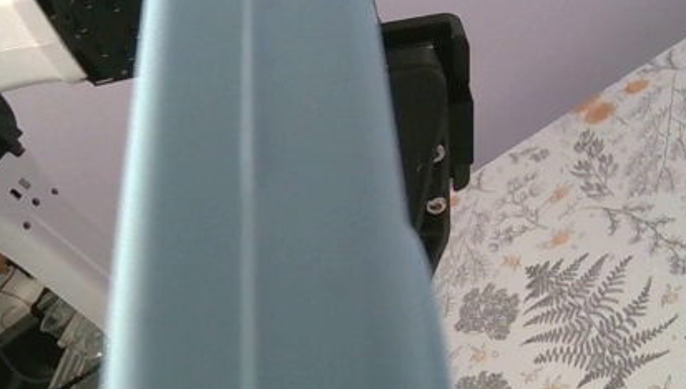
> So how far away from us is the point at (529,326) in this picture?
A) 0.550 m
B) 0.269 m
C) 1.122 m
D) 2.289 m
A
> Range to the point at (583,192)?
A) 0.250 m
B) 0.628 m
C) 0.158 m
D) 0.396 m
B
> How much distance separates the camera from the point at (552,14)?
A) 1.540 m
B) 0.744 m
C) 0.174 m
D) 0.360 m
B
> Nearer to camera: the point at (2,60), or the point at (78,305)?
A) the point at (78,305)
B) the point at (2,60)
B
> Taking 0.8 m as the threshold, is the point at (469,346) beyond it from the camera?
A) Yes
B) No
B
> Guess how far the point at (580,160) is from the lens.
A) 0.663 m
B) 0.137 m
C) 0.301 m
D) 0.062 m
A
